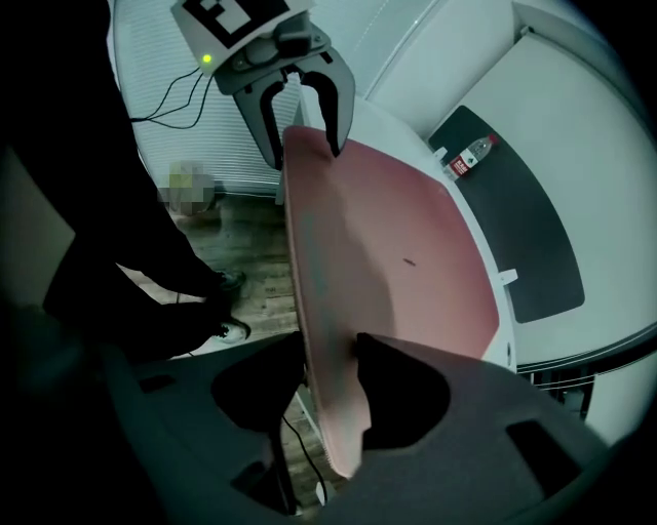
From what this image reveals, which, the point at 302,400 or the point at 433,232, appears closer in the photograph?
the point at 433,232

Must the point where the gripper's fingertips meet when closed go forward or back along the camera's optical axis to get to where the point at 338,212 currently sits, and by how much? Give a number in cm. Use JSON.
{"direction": "forward", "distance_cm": 2.5}

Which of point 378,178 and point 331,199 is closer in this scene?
point 331,199

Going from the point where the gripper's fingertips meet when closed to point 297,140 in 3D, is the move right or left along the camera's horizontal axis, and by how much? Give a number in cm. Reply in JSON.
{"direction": "left", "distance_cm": 2.9}

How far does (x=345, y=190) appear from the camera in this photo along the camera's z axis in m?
0.14

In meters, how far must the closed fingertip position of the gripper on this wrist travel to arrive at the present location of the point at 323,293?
0.03

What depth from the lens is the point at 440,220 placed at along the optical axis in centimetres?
23.8

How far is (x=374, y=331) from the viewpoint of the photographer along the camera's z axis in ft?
0.36

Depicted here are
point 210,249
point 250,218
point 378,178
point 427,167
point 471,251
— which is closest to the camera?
point 378,178

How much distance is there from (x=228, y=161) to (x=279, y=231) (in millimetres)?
530

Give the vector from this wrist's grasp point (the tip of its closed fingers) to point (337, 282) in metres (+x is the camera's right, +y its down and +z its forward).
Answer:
(0.013, -0.036, 0.006)

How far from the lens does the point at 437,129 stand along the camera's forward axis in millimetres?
475

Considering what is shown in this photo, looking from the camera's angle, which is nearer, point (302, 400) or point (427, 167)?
point (427, 167)

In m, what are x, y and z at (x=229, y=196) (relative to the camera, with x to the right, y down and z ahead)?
(-0.690, -0.431, 0.919)

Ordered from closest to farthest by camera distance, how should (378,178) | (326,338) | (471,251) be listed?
1. (326,338)
2. (378,178)
3. (471,251)

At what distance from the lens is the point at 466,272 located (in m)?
0.20

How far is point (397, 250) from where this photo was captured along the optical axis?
15.1 centimetres

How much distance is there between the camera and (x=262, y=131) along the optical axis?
123mm

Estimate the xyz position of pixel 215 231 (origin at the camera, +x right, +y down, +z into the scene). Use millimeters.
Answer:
(-703, -170, 820)

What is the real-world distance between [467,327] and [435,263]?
0.09 metres

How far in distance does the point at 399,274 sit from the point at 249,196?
1151 mm

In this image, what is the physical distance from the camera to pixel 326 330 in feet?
0.33

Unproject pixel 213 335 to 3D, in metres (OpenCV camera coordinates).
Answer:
(-0.574, 0.381, 0.612)

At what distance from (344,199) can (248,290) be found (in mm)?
845

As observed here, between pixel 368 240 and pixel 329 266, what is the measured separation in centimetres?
4.4

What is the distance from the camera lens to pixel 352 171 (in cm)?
15.6

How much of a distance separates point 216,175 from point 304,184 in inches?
39.81
